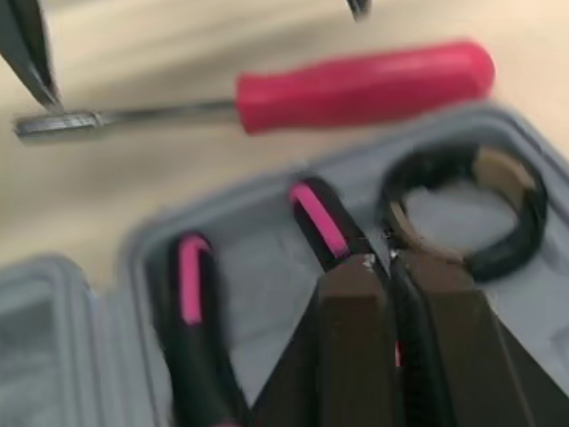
Depth of the surface at (525,271) from the viewer?
about 6.4 inches
Which object has the greater depth, the surface at (83,155) or the surface at (48,85)?
the surface at (83,155)
The surface at (2,295) or the surface at (83,207): which one is nearer the camera?
the surface at (2,295)
In this picture, how far from the camera is the surface at (432,96)?
about 8.3 inches
How far away does the surface at (142,54) sit from the point where this was shot?
about 11.4 inches
What is the true 3D distance from the surface at (2,295) to the surface at (83,155)?
about 3.2 inches
What's the distance between the surface at (525,271) and the surface at (83,207)?
about 6.0 inches
